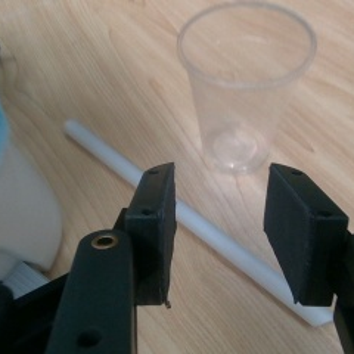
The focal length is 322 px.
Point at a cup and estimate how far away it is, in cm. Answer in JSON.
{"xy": [245, 84], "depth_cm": 15.1}
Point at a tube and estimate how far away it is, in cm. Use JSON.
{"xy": [188, 221], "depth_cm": 21.3}
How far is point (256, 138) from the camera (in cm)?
19.6
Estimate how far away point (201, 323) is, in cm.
18.4
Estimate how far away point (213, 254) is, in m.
0.204
